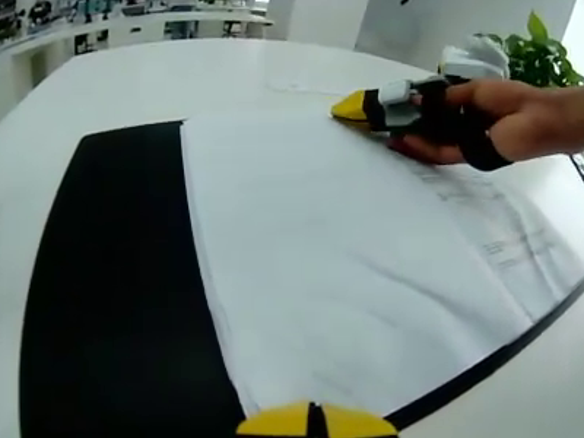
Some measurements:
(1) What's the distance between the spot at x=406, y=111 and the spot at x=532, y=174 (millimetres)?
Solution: 366
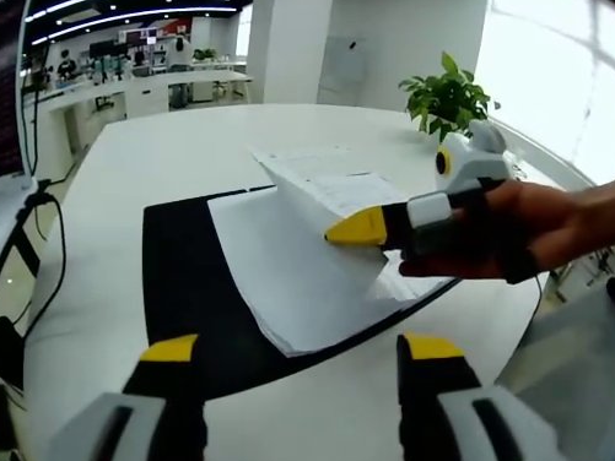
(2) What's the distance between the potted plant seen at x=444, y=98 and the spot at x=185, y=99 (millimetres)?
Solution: 4538
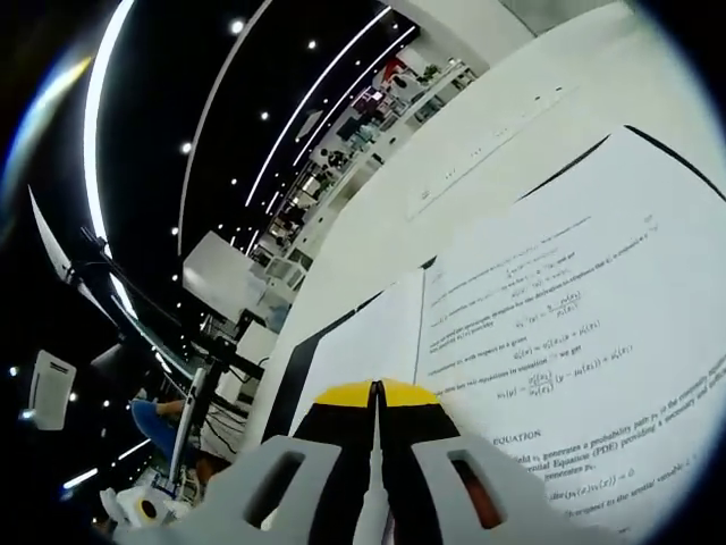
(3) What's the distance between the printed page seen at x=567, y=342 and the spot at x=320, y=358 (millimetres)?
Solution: 276
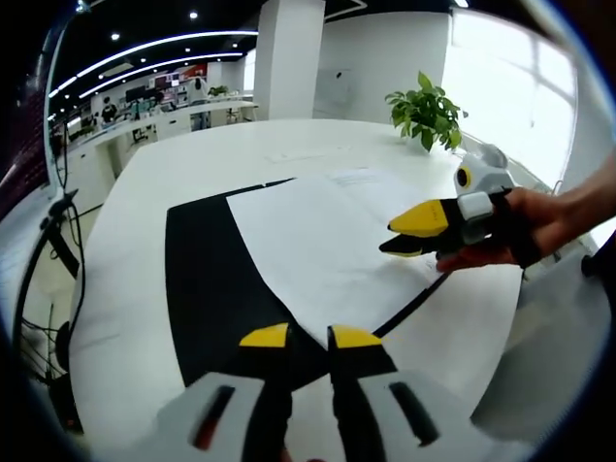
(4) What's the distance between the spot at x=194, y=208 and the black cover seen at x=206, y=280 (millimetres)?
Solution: 160
